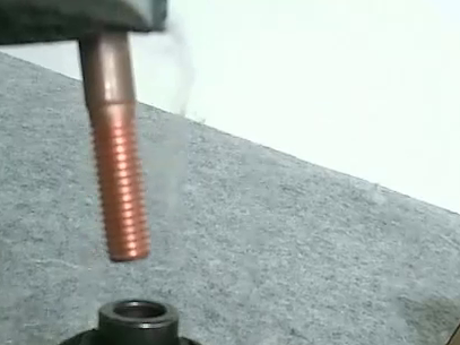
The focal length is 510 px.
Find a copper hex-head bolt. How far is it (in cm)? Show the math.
Position in the image: (104, 53)
Endpoints: (102, 34), (129, 260)
Span in pixels = sqrt((129 - 102)**2 + (260 - 34)**2) = 228 px
Actual span ~ 4.1 cm
Distance from the camera = focal length * actual span / span in pixels = 510 * 4.1 / 228 = 9.2 cm
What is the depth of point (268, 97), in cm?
41.4
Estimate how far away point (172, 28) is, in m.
0.423
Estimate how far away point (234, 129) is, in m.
0.438
